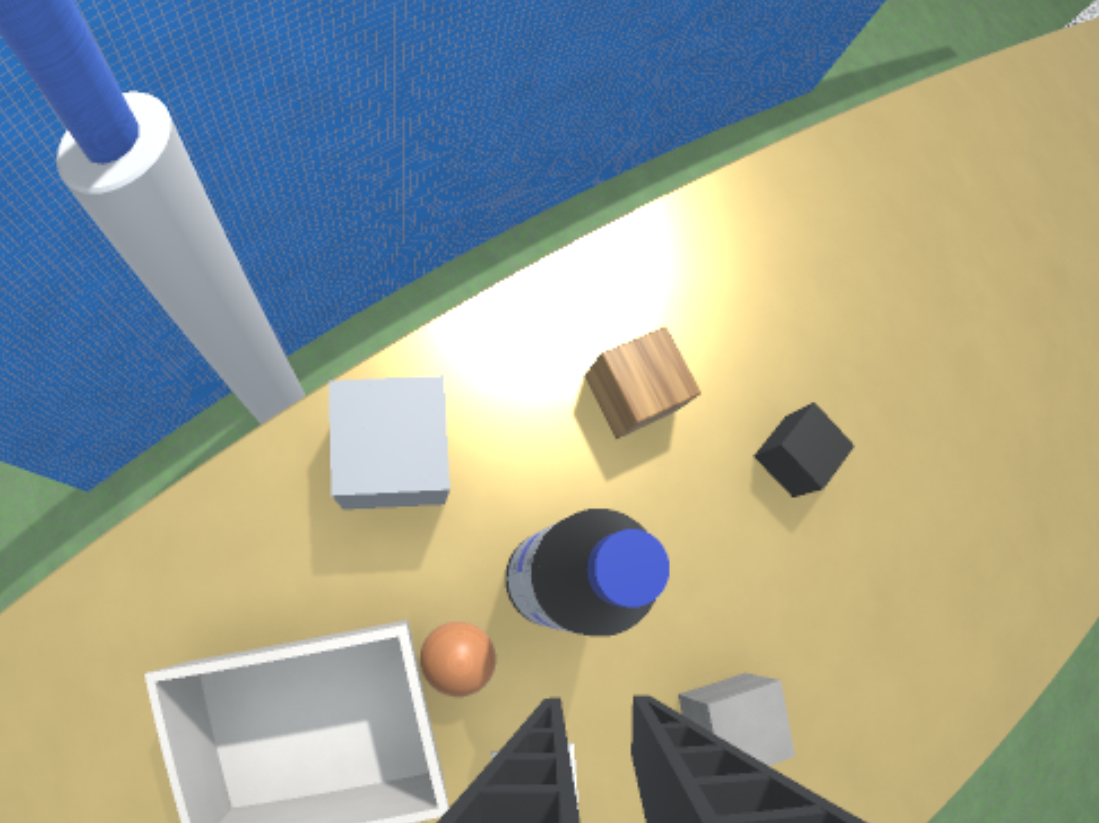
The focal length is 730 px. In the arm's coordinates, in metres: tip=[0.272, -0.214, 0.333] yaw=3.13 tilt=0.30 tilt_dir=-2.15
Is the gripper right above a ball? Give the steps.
Ball: pixel (457, 659)
Where the gripper would land: (479, 643)
Offset right in the image ≈ -0.012 m
Offset up in the image ≈ -0.007 m
Image right, in the arm's axes = (cos(yaw), sin(yaw)) = (cos(3.13), sin(3.13)) = (-1.000, 0.012)
Image up, in the arm's axes = (-sin(yaw), cos(yaw)) = (-0.012, -1.000)
Move = offset right · image right + offset up · image up = -0.012 · (-1.000, 0.012) + (-0.007) · (-0.012, -1.000) = (0.012, 0.007) m
Target = tip + move = (0.272, -0.214) + (0.012, 0.007) = (0.284, -0.207) m
Distance to move = √(0.012² + 0.007²) = 0.014 m
Lined up (within 0.02 m)? 0.014 < 0.02, so yes
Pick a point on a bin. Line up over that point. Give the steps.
Bin: pixel (299, 740)
Where the gripper would land: (479, 643)
Offset right in the image ≈ -0.104 m
Offset up in the image ≈ -0.059 m
Image right, in the arm's axes = (cos(yaw), sin(yaw)) = (cos(3.13), sin(3.13)) = (-1.000, 0.012)
Image up, in the arm's axes = (-sin(yaw), cos(yaw)) = (-0.012, -1.000)
Move = offset right · image right + offset up · image up = -0.104 · (-1.000, 0.012) + (-0.059) · (-0.012, -1.000) = (0.105, 0.058) m
Target = tip + move = (0.272, -0.214) + (0.105, 0.058) = (0.377, -0.156) m
Distance to move = √(0.105² + 0.058²) = 0.120 m
Lined up to begin with (within 0.02 m)? 0.120 ≥ 0.02, so no
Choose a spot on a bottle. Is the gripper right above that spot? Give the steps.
Bottle: pixel (573, 570)
Where the gripper would land: (479, 643)
Offset right in the image ≈ 0.031 m
Offset up in the image ≈ 0.035 m
Image right, in the arm's axes = (cos(yaw), sin(yaw)) = (cos(3.13), sin(3.13)) = (-1.000, 0.012)
Image up, in the arm's axes = (-sin(yaw), cos(yaw)) = (-0.012, -1.000)
Move = offset right · image right + offset up · image up = 0.031 · (-1.000, 0.012) + 0.035 · (-0.012, -1.000) = (-0.031, -0.035) m
Target = tip + move = (0.272, -0.214) + (-0.031, -0.035) = (0.241, -0.249) m
Distance to move = √((-0.031)² + (-0.035)²) = 0.047 m
Lined up (within 0.02 m)? 0.047 ≥ 0.02, so no
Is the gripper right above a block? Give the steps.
Block: pixel (390, 442)
Where the gripper would land: (479, 643)
Offset right in the image ≈ -0.047 m
Offset up in the image ≈ 0.105 m
Image right, in the arm's axes = (cos(yaw), sin(yaw)) = (cos(3.13), sin(3.13)) = (-1.000, 0.012)
Image up, in the arm's axes = (-sin(yaw), cos(yaw)) = (-0.012, -1.000)
Move = offset right · image right + offset up · image up = -0.047 · (-1.000, 0.012) + 0.105 · (-0.012, -1.000) = (0.046, -0.106) m
Target = tip + move = (0.272, -0.214) + (0.046, -0.106) = (0.318, -0.320) m
Distance to move = √(0.046² + (-0.106)²) = 0.116 m
Lined up (within 0.02 m)? 0.116 ≥ 0.02, so no
